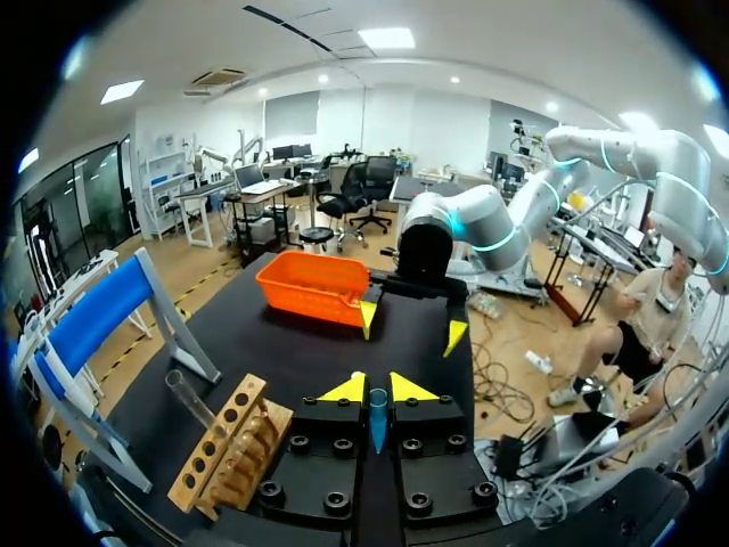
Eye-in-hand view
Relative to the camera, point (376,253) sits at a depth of 2539 millimetres.
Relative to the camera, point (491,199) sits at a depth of 365 millimetres.
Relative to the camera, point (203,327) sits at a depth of 477 millimetres.
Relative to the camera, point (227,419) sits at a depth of 245 millimetres.
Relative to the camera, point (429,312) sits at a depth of 592 millimetres.
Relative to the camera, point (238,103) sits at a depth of 3718 millimetres.
